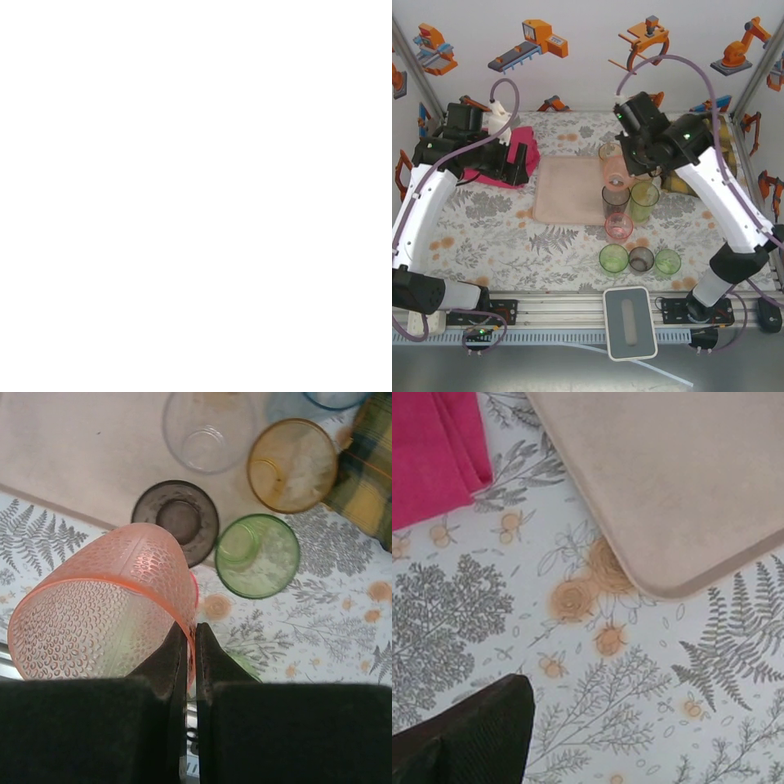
For the log: distance between point <651, 518> and the fern-printed tablecloth near <399, 633>? 0.190 m
For the log: distance between point <703, 681> and point <420, 733>? 0.320 m
For the log: distance between point <662, 777> and point <630, 577>? 0.158 m
For the log: distance between point <446, 544> and point <770, 458>? 0.232 m
0.6 m: is the fern-printed tablecloth near <399, 633> farther than that from the camera? Answer yes or no. no
Point <662, 777> — depth? 0.408 m
For this image, determine the depth of point <651, 518>. 0.384 m
Can you tell how far point <420, 733> is from the camera? 0.106 m
